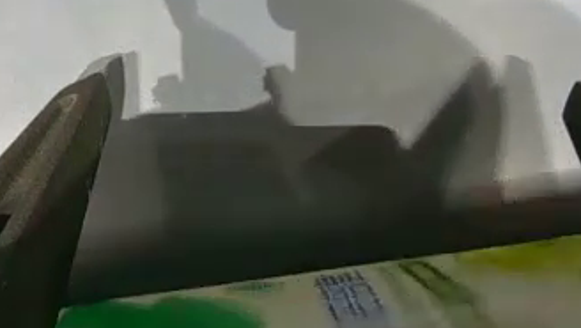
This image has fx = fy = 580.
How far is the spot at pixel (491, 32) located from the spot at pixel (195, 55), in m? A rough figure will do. 0.08 m
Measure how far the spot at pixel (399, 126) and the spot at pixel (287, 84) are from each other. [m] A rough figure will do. 0.03 m
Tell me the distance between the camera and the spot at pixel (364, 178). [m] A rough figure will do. 0.15 m
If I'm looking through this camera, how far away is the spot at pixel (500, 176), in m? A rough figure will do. 0.15 m
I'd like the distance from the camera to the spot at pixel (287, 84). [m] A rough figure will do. 0.15 m
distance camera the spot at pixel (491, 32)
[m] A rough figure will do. 0.15 m
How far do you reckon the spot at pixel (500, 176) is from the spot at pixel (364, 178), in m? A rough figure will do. 0.04 m
